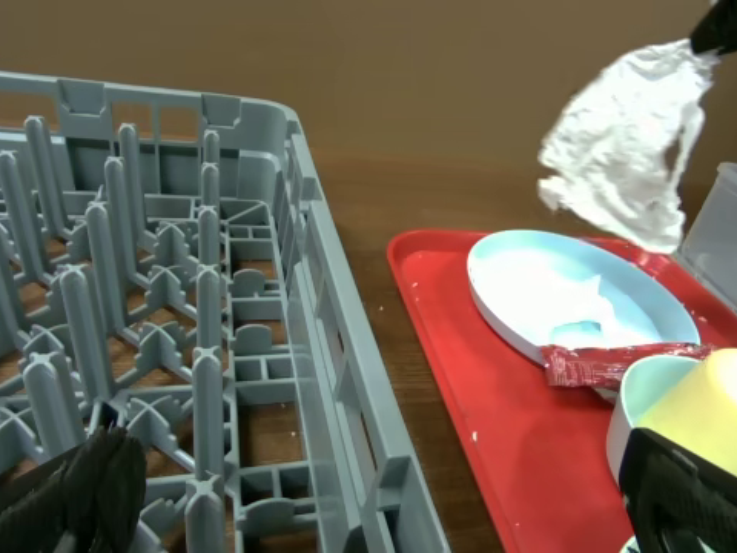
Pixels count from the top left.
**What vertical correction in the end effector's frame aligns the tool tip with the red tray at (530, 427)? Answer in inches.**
Down 5.6 inches.

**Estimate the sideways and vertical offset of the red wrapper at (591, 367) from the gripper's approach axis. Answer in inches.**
Right 5.2 inches and down 4.7 inches.

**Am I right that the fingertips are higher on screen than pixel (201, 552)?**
Yes.

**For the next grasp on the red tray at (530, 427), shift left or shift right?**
Right.

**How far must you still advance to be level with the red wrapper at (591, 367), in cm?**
18.9 centimeters.

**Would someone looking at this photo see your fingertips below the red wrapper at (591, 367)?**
Yes.

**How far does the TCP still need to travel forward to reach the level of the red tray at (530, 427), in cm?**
16.1 centimeters.

